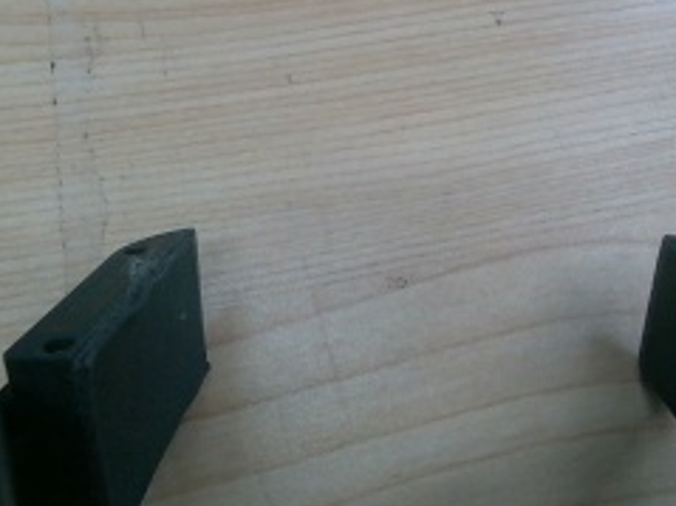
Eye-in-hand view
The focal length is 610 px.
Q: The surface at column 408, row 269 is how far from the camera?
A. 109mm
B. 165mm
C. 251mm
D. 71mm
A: A
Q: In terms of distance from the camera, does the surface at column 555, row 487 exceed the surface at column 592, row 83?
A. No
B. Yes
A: A
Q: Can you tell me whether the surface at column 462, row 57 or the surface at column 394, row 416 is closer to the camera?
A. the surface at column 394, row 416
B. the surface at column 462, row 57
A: A
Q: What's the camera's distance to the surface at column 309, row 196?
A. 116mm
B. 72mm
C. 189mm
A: A
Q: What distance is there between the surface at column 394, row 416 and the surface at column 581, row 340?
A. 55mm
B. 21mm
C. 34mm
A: C
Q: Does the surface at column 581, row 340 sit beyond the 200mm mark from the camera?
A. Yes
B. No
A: B
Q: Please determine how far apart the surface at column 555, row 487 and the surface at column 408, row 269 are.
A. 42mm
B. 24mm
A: A
